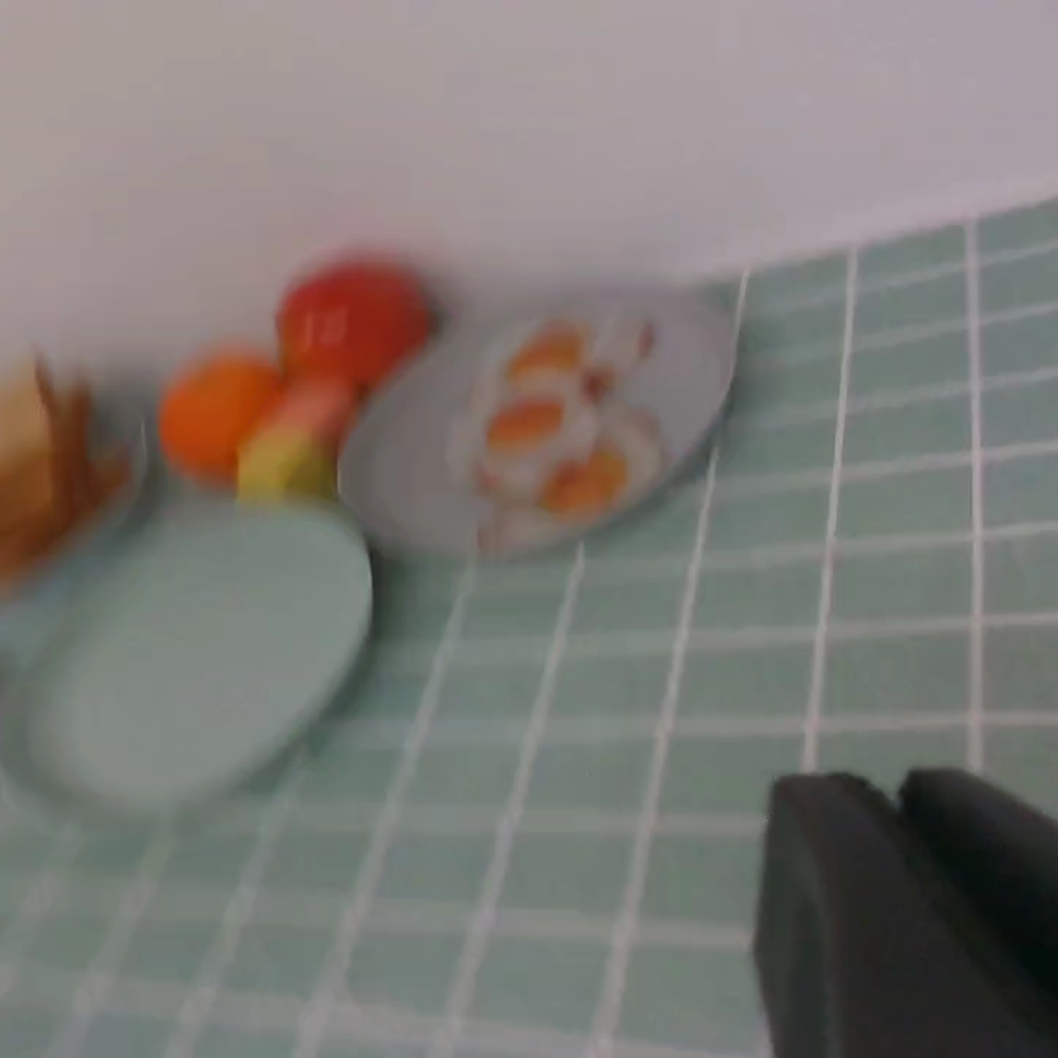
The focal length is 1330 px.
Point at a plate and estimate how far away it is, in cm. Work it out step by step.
Pixel: (541, 420)
Edge pixels: (340, 490), (732, 371)
Span in the image = sqrt((732 - 340)^2 + (490 - 371)^2) = 410 px
True span ≈ 17.5 cm
Depth = focal length * true span / span in the image = 1330 * 17.5 / 410 = 56.8 cm
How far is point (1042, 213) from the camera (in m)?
0.528
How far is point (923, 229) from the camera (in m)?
0.557
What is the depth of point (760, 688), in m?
0.438
